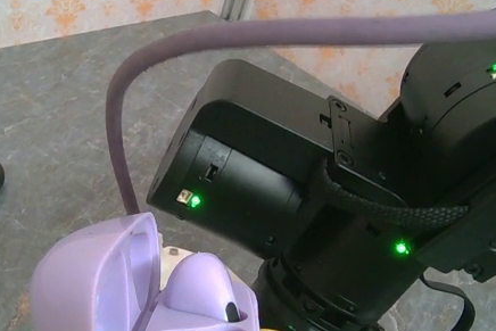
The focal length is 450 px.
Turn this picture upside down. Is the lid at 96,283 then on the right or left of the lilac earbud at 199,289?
Right.
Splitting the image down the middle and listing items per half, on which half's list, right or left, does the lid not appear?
Right.
